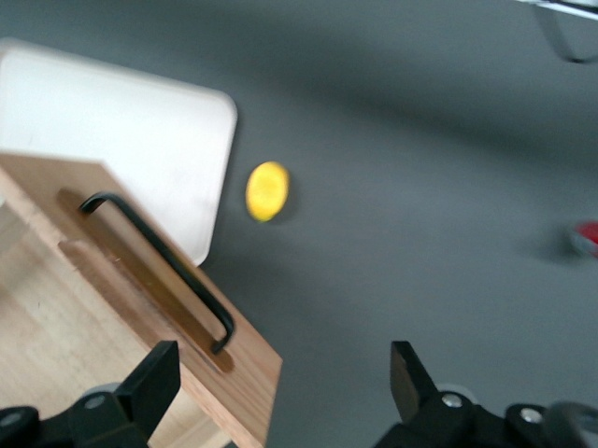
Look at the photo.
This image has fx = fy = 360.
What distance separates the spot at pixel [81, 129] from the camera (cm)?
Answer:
~54.1 cm
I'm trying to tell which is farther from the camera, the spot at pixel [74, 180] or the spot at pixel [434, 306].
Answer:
the spot at pixel [434, 306]
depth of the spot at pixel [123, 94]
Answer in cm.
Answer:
~53.1 cm
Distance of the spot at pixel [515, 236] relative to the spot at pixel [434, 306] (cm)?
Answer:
~16.1 cm
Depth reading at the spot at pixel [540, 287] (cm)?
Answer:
~54.8 cm
